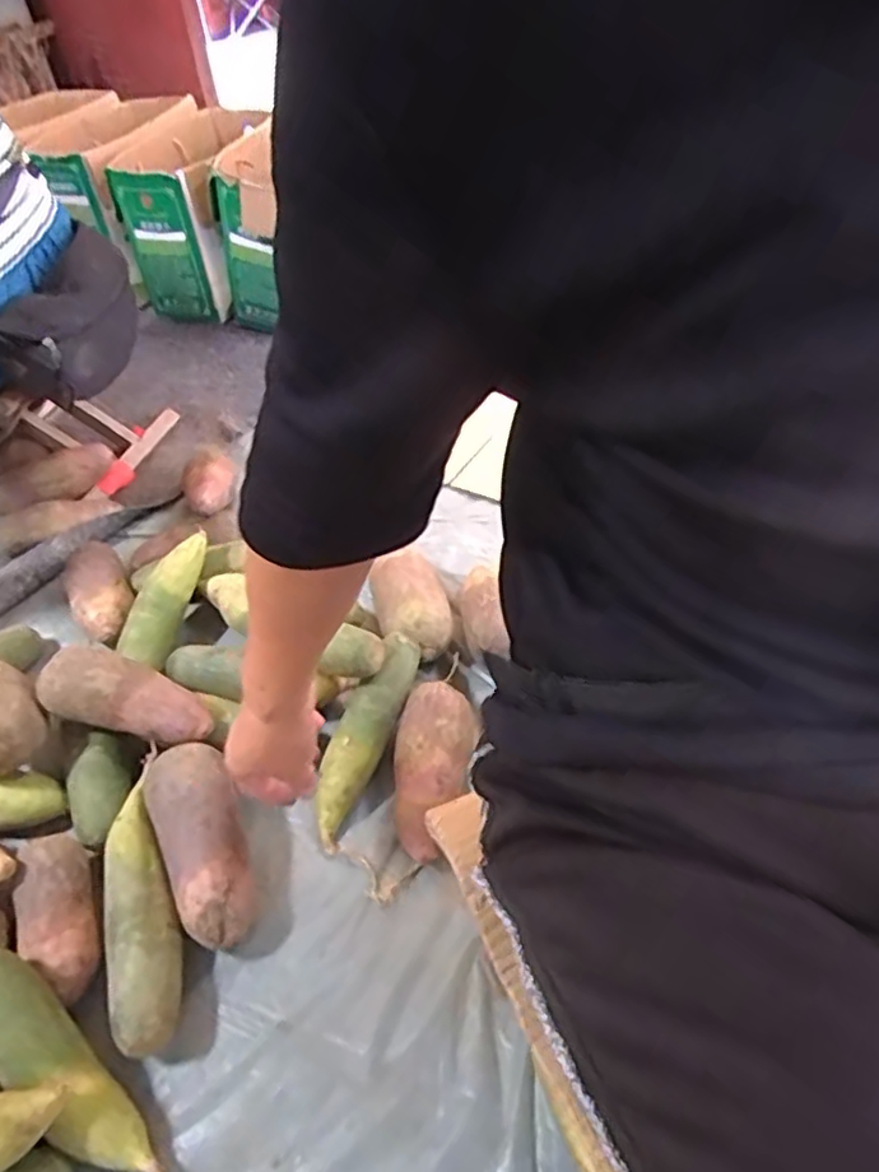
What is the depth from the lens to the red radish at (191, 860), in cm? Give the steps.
Edge pixels: (174, 746), (235, 946)
Actual size across the line of sight ~ 17.7 cm
Apparent size = sqrt((235 - 174)**2 + (946 - 746)**2) = 209 px
Focal length ~ 750 px
Depth = focal length * actual size / apparent size = 750 * 17.7 / 209 = 63.5 cm
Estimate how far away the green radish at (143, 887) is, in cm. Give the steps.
Edge pixels: (151, 754), (151, 1057)
Actual size across the line of sight ~ 24.9 cm
Apparent size = 1057 - 754 = 303 px
Depth = focal length * actual size / apparent size = 750 * 24.9 / 303 = 61.6 cm
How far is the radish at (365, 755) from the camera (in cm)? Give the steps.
Edge pixels: (408, 638), (320, 842)
Actual size across the line of sight ~ 20.4 cm
Apparent size = sqrt((408 - 320)**2 + (842 - 638)**2) = 222 px
Depth = focal length * actual size / apparent size = 750 * 20.4 / 222 = 68.9 cm
